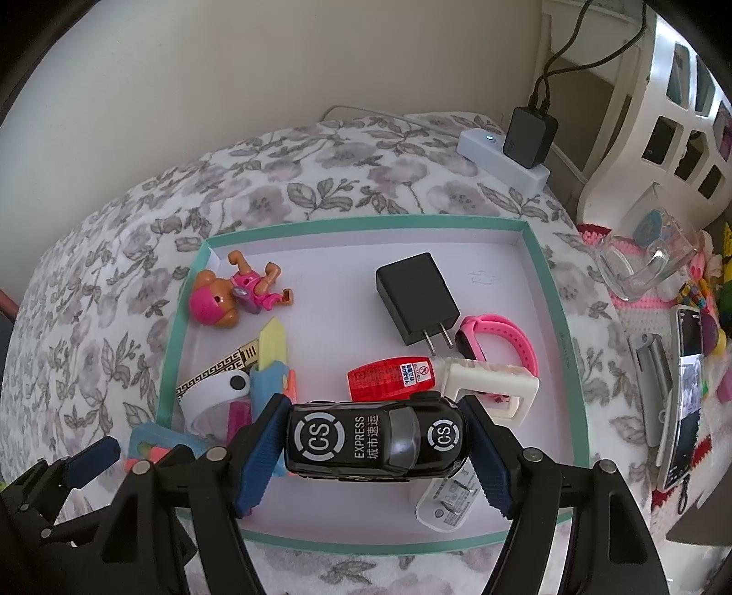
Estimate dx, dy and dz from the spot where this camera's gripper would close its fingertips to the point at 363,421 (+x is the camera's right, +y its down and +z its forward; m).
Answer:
(-0.004, -0.003, -0.039)

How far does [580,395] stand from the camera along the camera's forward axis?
14.3cm

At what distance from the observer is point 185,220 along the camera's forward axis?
0.915 feet

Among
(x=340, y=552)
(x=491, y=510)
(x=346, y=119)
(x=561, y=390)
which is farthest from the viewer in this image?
(x=346, y=119)

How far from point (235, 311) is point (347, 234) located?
111 millimetres

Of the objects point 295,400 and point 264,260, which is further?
point 264,260

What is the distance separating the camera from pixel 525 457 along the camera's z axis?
6.8cm

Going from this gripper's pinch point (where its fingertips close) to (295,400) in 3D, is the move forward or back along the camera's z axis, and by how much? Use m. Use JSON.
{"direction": "forward", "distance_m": 0.049}

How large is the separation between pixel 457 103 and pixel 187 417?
563 millimetres

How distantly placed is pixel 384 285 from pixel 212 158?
40.2cm

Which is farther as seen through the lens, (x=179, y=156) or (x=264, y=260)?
(x=179, y=156)

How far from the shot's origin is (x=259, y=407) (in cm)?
14.3

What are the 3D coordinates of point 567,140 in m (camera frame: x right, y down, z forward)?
(0.304, -0.283, 0.288)

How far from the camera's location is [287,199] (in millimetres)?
275

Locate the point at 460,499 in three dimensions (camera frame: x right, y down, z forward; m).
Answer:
(0.044, 0.087, 0.114)

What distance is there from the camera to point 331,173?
0.950 ft

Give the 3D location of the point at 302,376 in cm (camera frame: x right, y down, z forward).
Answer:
(-4.8, 3.8, 19.1)

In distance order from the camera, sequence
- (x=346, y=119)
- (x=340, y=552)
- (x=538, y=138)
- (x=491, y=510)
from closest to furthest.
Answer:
(x=340, y=552) → (x=491, y=510) → (x=538, y=138) → (x=346, y=119)

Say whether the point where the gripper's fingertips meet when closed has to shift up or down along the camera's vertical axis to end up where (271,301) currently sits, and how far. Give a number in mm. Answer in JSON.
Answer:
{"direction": "up", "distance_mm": 52}

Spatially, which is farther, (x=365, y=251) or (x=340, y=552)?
(x=365, y=251)

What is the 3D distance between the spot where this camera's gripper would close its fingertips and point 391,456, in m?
0.045

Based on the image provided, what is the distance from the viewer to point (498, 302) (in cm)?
20.6

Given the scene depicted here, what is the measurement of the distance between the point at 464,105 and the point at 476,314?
42.1 centimetres

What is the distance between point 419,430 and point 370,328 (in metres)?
0.120

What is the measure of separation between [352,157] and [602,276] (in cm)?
31.7

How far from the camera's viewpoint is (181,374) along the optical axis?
0.186 m

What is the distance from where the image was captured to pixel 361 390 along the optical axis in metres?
0.164
